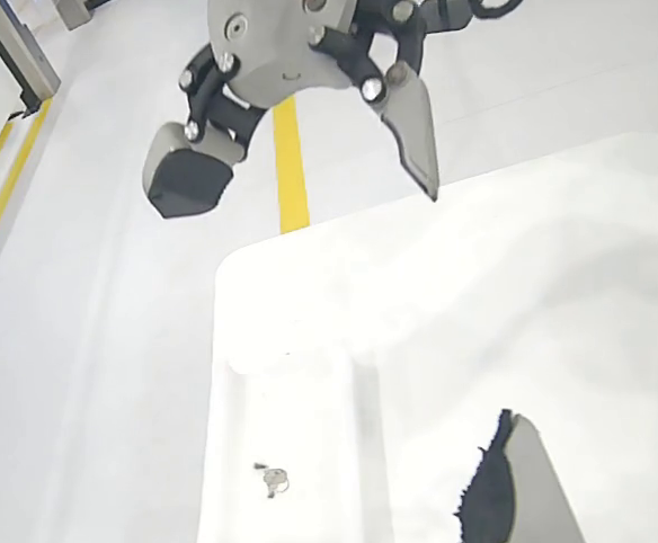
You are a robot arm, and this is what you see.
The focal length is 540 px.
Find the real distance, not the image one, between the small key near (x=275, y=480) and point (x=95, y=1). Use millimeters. 5305 millimeters
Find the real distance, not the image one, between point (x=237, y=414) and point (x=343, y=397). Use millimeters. 127 millimeters
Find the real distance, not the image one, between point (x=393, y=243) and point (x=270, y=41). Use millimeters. 531 millimeters
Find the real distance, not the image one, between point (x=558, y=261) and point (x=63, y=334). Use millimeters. 1665 millimeters
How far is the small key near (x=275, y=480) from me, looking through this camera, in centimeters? 54.0 centimeters
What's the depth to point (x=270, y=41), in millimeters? 255 millimeters
